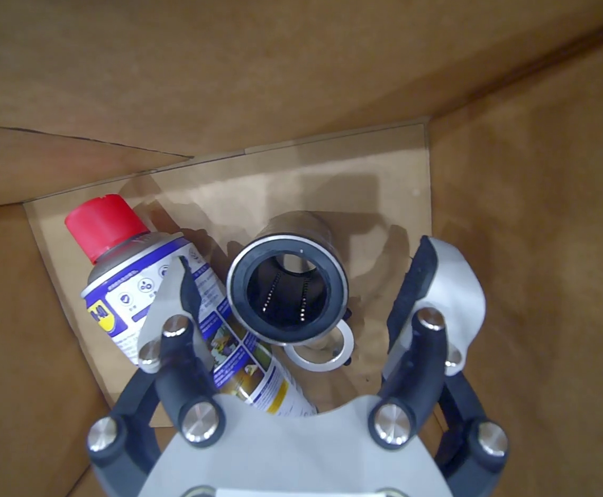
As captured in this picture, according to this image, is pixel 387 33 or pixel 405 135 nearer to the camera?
pixel 387 33

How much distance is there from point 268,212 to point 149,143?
77mm

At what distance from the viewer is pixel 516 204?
0.280 feet

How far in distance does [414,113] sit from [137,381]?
0.539 ft

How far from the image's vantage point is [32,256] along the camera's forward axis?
181 millimetres

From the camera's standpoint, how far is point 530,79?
0.068 meters

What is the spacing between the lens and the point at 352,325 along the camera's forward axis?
18.5 centimetres

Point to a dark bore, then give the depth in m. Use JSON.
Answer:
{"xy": [286, 291], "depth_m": 0.144}

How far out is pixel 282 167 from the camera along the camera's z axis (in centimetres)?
15.8

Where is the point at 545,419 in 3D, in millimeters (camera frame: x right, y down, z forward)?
(89, 62, 81)

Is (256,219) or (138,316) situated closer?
(138,316)

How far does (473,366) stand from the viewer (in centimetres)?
13.2

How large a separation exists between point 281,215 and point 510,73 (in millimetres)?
119

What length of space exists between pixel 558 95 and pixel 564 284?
0.055 meters

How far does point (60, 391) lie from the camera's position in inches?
7.22

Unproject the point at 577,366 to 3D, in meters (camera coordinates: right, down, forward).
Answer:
(0.083, 0.036, 0.066)

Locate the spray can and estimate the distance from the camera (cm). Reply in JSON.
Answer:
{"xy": [115, 254], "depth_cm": 12.5}

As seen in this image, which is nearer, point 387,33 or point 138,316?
point 387,33

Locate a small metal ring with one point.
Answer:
(322, 349)

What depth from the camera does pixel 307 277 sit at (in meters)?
0.164
